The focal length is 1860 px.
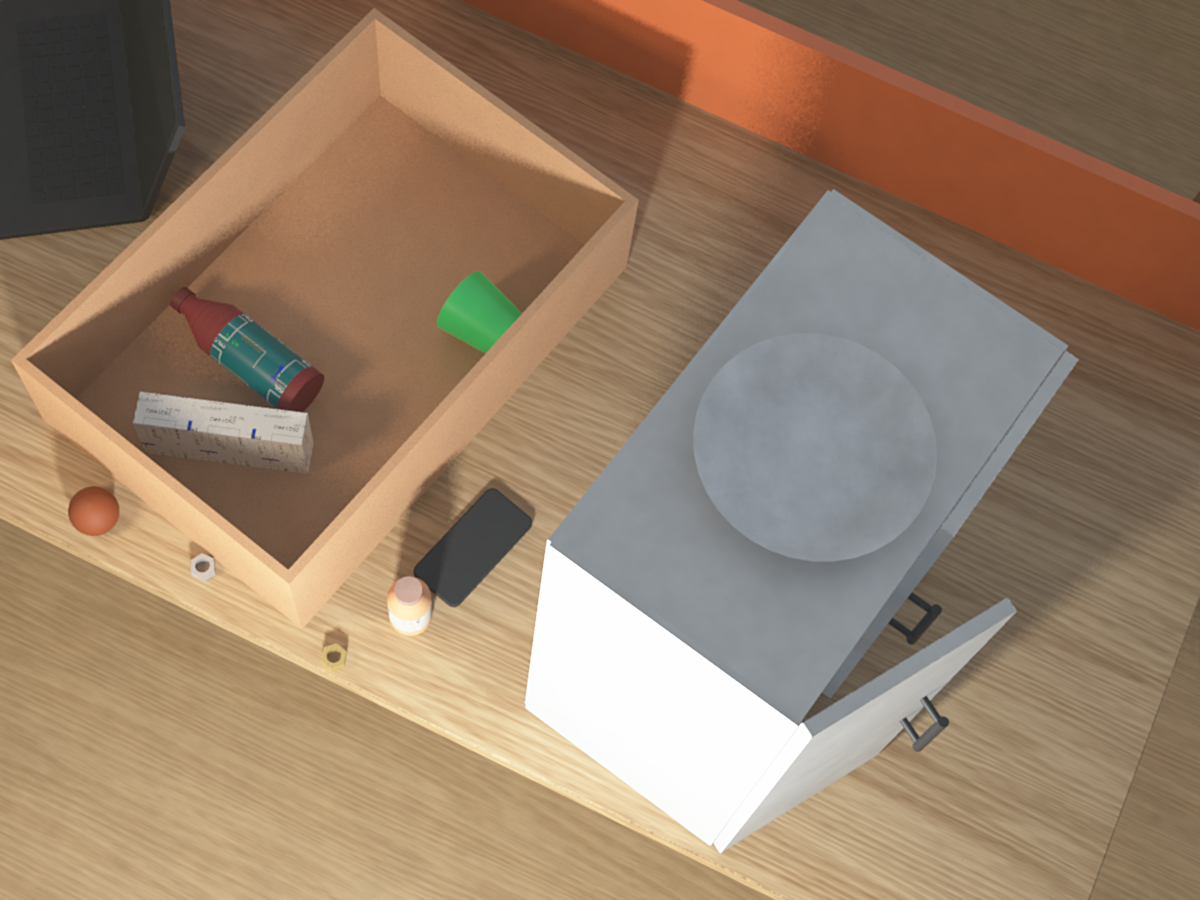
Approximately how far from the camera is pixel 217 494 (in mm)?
2152

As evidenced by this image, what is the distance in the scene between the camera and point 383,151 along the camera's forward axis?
233.3cm

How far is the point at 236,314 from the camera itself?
217.3 centimetres

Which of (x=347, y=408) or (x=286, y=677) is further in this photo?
(x=286, y=677)

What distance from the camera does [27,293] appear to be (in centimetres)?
223.2

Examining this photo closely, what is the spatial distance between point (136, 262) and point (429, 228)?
378 mm

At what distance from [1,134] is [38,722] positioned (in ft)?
2.850

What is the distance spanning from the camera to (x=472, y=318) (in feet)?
7.144

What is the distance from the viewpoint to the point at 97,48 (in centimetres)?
234.8

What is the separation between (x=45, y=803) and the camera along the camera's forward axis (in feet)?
8.620

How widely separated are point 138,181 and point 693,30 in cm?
70.4

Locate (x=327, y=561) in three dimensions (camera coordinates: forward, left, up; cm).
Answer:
(201.3, 29.5, -12.1)

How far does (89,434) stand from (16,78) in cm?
55.2

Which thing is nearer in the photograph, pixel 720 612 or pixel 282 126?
pixel 720 612

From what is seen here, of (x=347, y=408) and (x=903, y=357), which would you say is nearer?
(x=903, y=357)

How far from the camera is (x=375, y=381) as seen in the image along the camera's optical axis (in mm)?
2218

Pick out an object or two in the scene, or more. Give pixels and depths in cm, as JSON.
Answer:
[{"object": "bottle", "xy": [250, 352], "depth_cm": 215.1}, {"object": "nut", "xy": [330, 650], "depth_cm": 208.7}]

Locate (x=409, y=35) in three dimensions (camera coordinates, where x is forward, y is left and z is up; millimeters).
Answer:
(2203, 226, 491)
